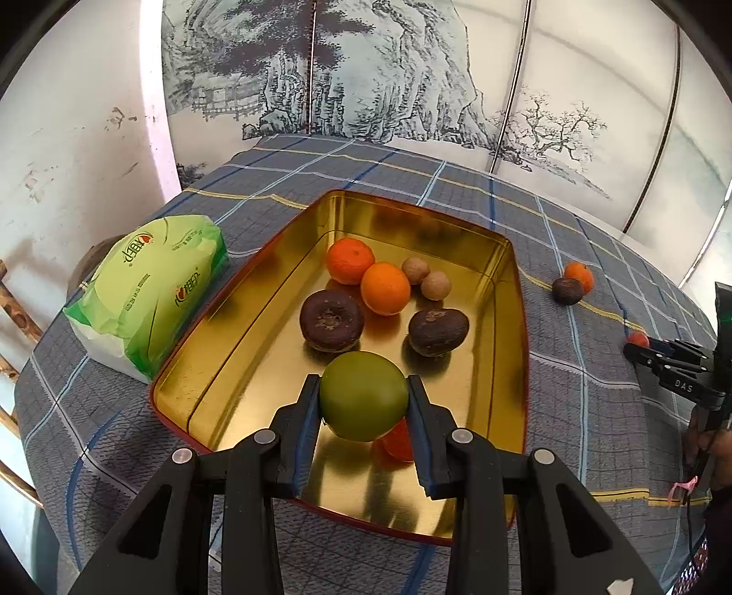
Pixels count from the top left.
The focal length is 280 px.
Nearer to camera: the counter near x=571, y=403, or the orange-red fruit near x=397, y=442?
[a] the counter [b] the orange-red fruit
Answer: b
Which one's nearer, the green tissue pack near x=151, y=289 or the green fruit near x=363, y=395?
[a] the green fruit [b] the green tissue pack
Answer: a
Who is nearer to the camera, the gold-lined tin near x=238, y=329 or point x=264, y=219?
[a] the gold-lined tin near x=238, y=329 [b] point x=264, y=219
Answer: a
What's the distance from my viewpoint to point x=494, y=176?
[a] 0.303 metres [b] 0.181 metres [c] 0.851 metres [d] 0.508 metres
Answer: d
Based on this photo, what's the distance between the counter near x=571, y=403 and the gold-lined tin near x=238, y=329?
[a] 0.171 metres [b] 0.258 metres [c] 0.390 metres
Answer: b
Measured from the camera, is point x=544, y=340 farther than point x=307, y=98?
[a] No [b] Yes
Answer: a
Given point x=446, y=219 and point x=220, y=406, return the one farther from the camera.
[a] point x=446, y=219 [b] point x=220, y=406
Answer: a
